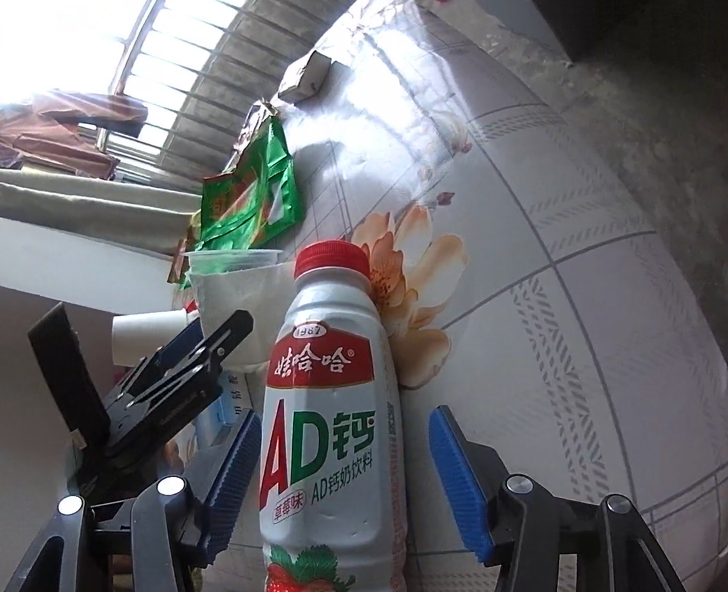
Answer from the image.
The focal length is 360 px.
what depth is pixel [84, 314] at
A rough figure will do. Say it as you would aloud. ninety-two centimetres
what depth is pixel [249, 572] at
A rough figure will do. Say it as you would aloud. twenty-three centimetres
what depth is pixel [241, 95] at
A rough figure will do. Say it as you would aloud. one hundred eighty-one centimetres
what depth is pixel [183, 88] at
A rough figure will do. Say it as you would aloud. one hundred sixty-three centimetres
